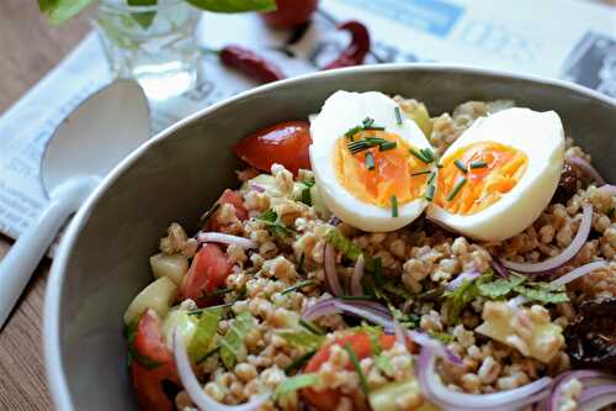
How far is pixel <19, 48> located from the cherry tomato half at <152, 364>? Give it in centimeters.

24.2cm.

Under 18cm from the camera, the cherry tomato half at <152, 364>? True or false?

False.

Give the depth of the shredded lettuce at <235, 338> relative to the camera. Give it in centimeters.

37.6cm.

